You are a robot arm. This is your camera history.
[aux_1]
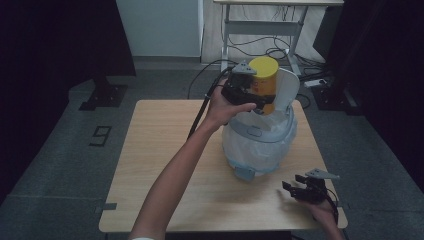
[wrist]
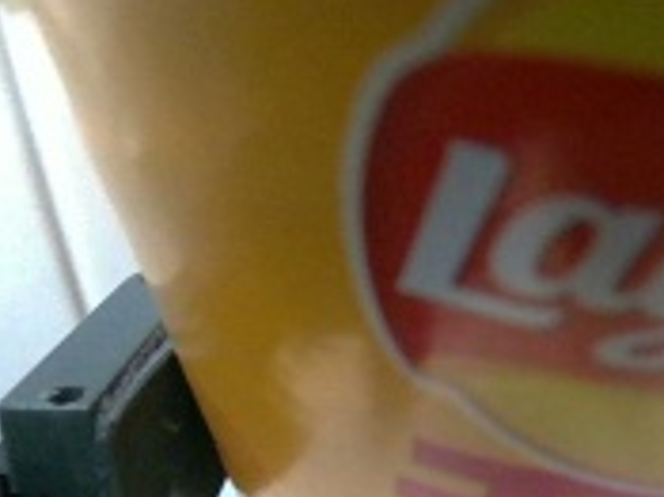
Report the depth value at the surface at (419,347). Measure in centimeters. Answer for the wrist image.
5.1cm
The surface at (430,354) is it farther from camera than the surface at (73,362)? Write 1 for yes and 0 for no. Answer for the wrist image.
0
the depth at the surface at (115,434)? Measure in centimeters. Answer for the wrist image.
7.8cm
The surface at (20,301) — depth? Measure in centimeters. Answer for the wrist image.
18.6cm
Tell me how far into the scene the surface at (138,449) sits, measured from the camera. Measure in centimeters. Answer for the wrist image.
8.2cm
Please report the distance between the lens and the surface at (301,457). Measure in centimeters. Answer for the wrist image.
6.6cm
